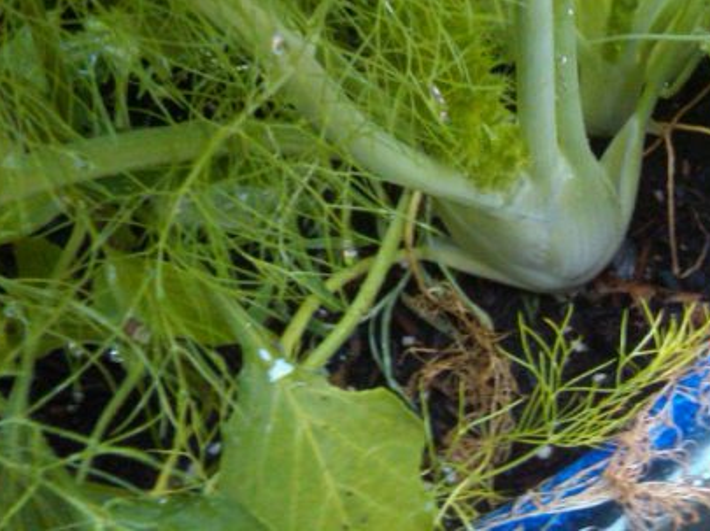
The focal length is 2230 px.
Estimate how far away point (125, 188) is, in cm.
83.9
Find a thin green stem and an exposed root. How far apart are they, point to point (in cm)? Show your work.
Thin green stem: pixel (265, 34), depth ~ 75.7 cm
Exposed root: pixel (467, 381), depth ~ 90.2 cm
Gap across the image ~ 14.7 cm
Depth gap = 90.2 - 75.7 = 14.5 cm
Distance = sqrt(gap across the image**2 + depth gap**2) = sqrt(14.7**2 + 14.5**2) = 20.6 cm
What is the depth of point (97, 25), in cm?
79.2
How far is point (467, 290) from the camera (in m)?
0.938
